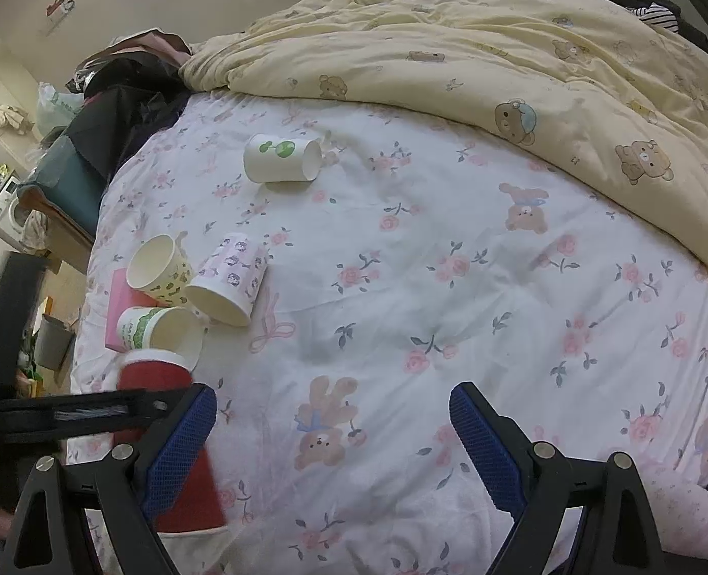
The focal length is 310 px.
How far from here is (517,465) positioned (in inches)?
2.54

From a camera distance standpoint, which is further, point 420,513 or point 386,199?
point 386,199

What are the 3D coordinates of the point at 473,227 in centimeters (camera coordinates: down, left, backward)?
(-5.5, -11.1, -27.1)

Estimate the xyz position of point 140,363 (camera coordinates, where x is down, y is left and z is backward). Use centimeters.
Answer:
(5.1, 14.5, -17.3)

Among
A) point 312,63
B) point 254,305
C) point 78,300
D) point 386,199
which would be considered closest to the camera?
point 254,305

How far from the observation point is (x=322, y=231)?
327mm

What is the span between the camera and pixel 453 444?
189mm

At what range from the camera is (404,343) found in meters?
0.245

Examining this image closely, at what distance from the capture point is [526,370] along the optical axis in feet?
0.649

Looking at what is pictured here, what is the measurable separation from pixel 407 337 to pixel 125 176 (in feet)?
2.246

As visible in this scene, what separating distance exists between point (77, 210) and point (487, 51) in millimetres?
806

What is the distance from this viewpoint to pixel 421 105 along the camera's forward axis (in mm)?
351

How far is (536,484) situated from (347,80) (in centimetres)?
49.4

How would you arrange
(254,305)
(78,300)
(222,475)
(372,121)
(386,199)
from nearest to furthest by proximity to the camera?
(222,475), (254,305), (386,199), (372,121), (78,300)

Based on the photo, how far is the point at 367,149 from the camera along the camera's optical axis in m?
0.360

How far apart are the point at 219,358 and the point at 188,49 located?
1.278 meters

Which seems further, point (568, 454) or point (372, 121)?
point (372, 121)

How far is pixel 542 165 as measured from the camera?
0.911 ft

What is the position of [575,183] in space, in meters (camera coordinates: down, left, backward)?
(-0.111, -0.235, -0.256)

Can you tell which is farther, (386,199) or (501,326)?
(386,199)

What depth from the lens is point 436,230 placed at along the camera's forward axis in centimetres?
28.4

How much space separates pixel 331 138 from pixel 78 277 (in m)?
1.879

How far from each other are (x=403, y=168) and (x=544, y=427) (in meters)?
0.286
